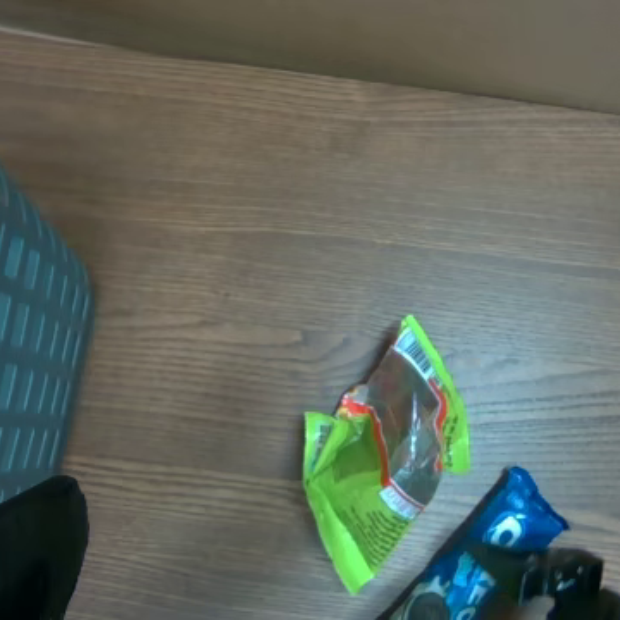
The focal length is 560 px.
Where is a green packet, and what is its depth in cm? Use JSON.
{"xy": [383, 446], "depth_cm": 40.5}
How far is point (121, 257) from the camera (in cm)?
49.1
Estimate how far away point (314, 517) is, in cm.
41.4
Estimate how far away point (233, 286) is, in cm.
48.9
